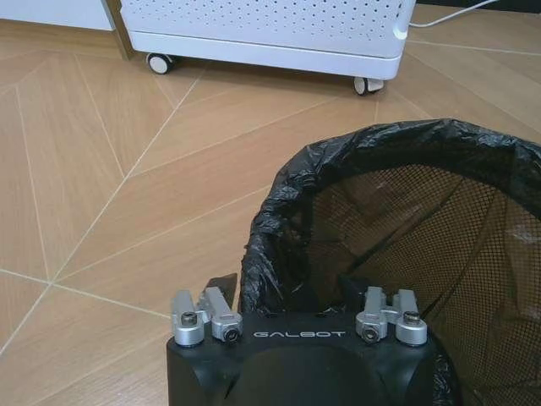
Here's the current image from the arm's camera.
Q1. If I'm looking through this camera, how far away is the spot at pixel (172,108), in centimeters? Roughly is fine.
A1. 69 cm

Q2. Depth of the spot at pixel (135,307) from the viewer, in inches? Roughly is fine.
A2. 17 in

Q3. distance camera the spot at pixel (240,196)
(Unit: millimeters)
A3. 546 mm

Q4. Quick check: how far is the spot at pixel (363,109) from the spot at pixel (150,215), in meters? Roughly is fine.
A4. 0.46 m

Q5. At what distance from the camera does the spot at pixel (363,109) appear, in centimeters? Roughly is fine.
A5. 67 cm

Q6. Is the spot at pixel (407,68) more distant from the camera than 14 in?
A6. yes

